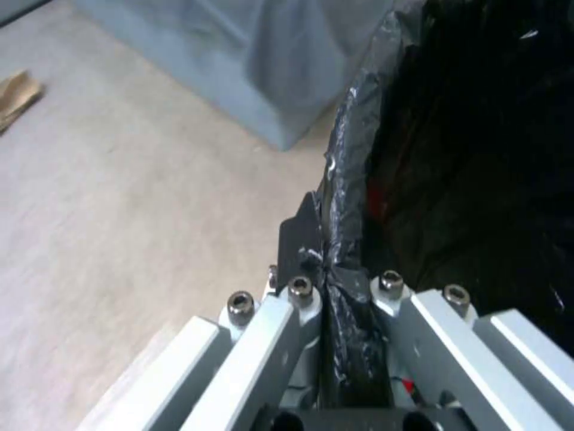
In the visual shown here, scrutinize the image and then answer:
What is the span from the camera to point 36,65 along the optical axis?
38.00 inches

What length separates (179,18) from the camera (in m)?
0.546

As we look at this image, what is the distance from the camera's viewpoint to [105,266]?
1.747ft

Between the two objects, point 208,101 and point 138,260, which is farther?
point 208,101

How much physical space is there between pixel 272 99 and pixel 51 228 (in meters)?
0.503

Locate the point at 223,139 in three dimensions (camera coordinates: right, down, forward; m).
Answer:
(-0.142, -0.135, 0.665)

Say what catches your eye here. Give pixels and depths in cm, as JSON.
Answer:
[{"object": "brown paper bag", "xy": [17, 99], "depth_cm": 86.6}]

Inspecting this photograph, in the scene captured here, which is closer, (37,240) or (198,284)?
(198,284)

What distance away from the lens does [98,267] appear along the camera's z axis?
53.2 centimetres

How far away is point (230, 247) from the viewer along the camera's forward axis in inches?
20.48

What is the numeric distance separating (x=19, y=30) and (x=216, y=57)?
1080 millimetres

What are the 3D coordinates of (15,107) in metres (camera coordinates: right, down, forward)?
(-0.795, -0.244, 0.851)

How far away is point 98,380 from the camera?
16.91 inches

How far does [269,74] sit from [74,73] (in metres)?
0.803

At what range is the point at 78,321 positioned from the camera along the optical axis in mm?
481

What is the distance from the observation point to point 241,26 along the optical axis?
457 millimetres

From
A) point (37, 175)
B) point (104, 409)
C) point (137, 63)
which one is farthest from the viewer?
point (137, 63)

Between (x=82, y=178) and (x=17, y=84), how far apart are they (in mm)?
472
